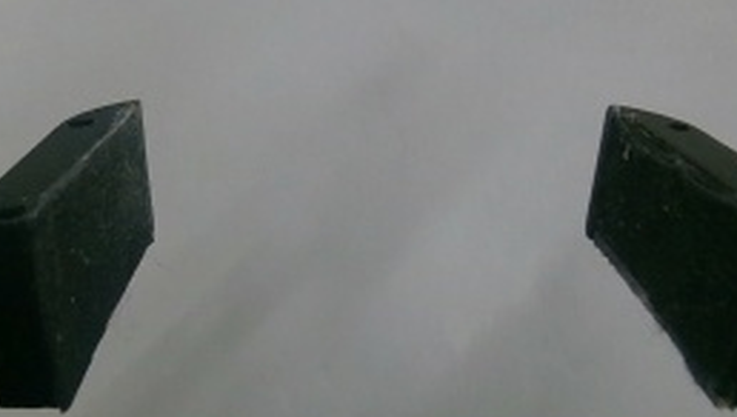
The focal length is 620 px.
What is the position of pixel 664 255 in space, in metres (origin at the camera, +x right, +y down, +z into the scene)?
(0.042, 0.007, 0.092)

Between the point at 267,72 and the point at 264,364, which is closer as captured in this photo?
the point at 264,364

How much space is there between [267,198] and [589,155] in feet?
0.299

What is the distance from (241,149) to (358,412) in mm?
73

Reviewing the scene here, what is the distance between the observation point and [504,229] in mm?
169

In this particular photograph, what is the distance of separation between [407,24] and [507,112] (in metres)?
0.039

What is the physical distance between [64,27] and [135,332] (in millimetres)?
90

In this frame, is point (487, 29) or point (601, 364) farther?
point (487, 29)

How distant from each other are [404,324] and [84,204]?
0.313ft

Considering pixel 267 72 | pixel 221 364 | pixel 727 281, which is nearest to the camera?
pixel 727 281

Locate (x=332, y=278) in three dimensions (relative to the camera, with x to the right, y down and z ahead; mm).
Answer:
(-9, 18, 160)

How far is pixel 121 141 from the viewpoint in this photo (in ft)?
0.308

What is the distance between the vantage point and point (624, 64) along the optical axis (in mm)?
187

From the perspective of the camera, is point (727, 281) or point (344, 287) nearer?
point (727, 281)

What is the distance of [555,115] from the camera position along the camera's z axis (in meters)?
0.180

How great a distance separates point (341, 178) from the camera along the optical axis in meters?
0.167

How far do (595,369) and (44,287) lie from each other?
13.4cm

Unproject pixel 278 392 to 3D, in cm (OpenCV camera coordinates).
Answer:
(-2.2, 4.4, 15.2)

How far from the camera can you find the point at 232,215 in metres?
0.161

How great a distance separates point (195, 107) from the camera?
0.168 meters

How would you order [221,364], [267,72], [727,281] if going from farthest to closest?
1. [267,72]
2. [221,364]
3. [727,281]

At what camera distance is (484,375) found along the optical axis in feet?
0.519

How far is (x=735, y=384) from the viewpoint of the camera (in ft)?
0.268
